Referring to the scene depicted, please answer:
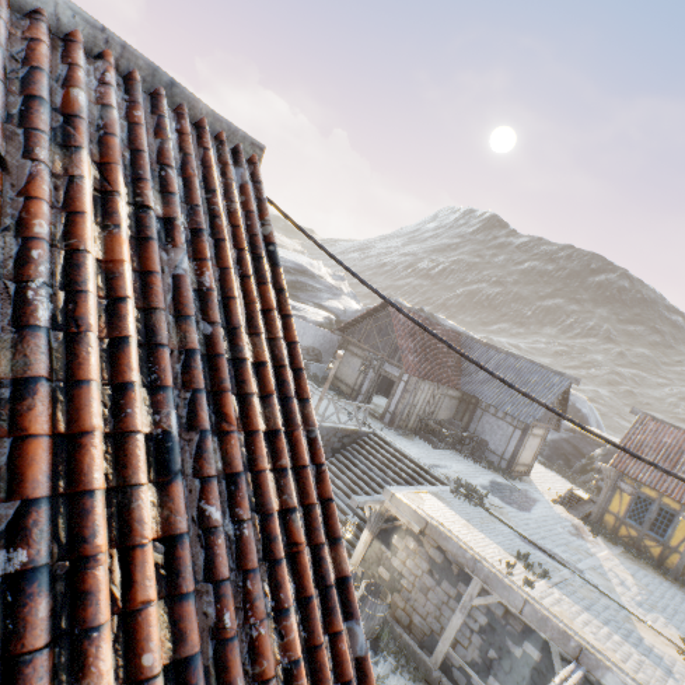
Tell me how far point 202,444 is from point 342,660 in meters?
1.39

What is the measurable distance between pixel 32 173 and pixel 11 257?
18.0 inches

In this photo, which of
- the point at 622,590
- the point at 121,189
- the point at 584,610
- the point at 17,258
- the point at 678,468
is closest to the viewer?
the point at 17,258

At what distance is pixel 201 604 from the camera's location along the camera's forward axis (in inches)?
78.3

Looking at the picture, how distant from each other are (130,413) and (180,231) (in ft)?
3.93

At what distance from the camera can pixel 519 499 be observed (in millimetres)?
20070

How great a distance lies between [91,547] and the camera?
1.68m

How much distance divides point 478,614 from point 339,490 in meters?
7.19

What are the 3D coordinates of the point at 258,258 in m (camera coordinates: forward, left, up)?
(3.31, 0.62, 0.63)

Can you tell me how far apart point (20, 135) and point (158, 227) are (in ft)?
2.45

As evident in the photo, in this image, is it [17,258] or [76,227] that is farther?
[76,227]

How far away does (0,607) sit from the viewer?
1.47 metres

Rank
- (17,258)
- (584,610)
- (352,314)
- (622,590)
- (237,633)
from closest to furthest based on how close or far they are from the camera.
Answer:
(17,258) → (237,633) → (584,610) → (622,590) → (352,314)

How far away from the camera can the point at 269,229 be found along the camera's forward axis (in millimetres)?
3578

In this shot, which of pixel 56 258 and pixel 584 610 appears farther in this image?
pixel 584 610

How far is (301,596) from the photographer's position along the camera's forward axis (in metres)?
2.44

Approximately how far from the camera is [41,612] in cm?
149

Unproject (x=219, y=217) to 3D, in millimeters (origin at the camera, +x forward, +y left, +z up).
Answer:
(3077, 848, 869)

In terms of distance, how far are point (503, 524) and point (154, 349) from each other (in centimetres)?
1672

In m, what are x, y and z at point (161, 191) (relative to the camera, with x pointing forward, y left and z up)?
(2.77, 1.12, 0.95)

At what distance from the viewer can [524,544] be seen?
49.8 feet

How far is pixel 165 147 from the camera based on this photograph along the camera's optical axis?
2900 millimetres

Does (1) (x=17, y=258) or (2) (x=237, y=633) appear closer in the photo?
(1) (x=17, y=258)
